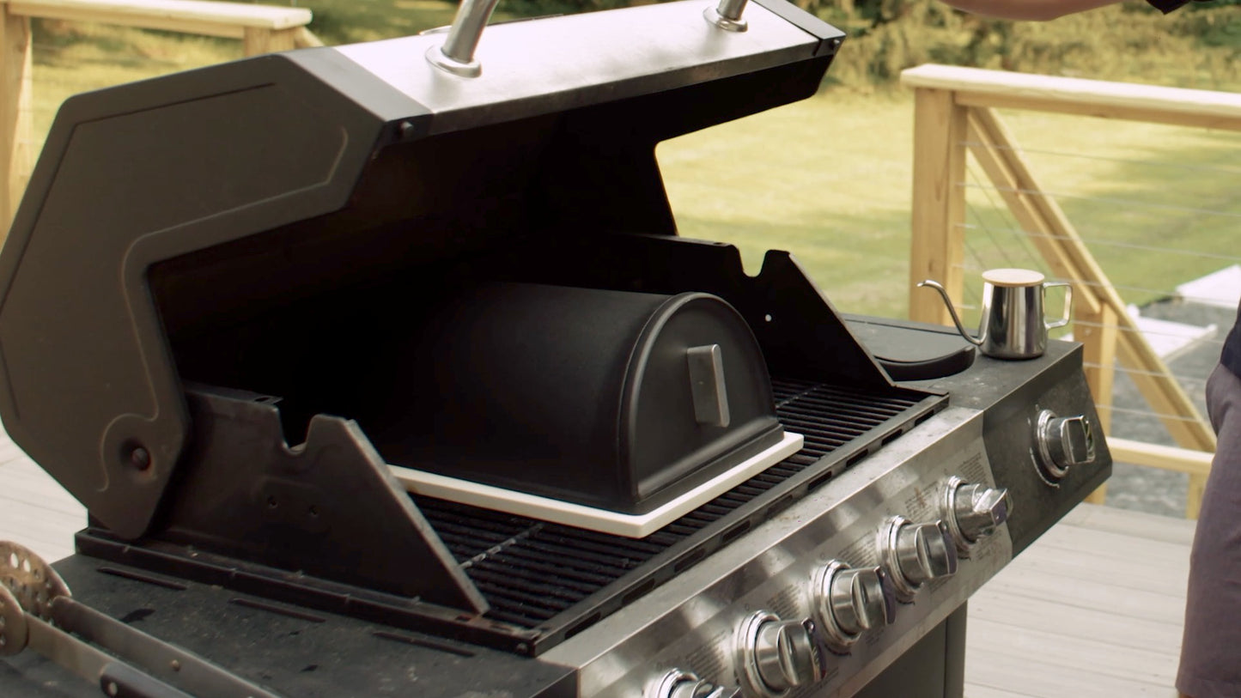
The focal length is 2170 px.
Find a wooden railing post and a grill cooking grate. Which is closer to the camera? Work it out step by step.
Wooden railing post: at (937, 203), depth ≈ 443.9 cm
Grill cooking grate: at (599, 561), depth ≈ 192.6 cm
Compare the depths: 192.6 < 443.9
Closer: grill cooking grate
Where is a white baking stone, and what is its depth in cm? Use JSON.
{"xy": [593, 513], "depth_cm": 195.9}
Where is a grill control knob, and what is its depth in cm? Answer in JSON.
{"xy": [850, 603], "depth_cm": 198.2}
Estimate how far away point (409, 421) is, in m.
2.082
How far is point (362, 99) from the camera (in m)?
1.747
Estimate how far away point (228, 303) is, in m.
2.104
